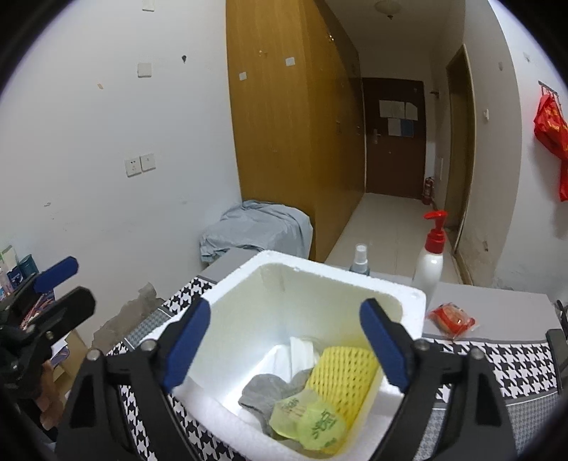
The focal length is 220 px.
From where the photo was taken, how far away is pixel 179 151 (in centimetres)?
104.2

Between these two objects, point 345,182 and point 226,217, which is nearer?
point 226,217

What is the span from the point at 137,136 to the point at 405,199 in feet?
11.839

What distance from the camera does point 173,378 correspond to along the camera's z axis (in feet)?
0.208

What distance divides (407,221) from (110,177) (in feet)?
9.470

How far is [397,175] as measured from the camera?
10.345ft

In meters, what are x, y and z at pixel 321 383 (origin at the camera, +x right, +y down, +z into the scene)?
(0.036, 0.138, 0.177)

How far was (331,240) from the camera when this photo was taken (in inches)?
75.63

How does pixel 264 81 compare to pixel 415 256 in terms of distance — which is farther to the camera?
pixel 415 256

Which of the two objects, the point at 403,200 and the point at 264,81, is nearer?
the point at 264,81

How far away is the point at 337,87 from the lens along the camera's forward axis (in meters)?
1.549

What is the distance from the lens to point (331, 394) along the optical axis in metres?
0.162

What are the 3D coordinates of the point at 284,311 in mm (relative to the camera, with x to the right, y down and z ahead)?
(0, 83, 251)

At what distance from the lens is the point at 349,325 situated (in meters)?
0.203

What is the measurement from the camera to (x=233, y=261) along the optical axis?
540mm

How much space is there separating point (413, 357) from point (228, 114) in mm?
1610

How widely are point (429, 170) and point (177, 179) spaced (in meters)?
3.524

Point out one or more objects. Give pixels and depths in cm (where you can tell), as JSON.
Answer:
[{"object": "white foam box", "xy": [408, 301], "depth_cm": 15.2}, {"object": "yellow foam net", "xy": [346, 369]}, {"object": "grey cloth", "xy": [265, 392], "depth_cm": 17.6}, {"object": "red snack packet", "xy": [451, 319], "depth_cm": 26.5}, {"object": "green plastic packet", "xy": [307, 424]}, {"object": "small spray bottle", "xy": [359, 261], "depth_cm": 30.7}]
